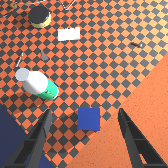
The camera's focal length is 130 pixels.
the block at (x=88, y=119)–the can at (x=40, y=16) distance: 423 mm
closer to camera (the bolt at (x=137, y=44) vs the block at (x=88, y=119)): the block
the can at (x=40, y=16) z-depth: 507 mm
